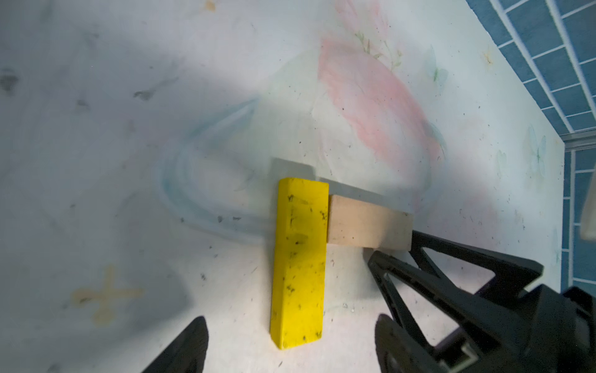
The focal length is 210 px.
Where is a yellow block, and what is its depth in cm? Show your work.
Pixel: (303, 200)
Edges: (274, 262), (324, 265)
Span in the image = sqrt((324 - 274)^2 + (265 - 262)^2) = 50 px
True span ≈ 3.1 cm
Distance = focal length * true span / span in the image = 210 * 3.1 / 50 = 13.0 cm
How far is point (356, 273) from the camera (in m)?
0.160
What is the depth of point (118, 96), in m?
0.092
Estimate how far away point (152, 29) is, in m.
0.098
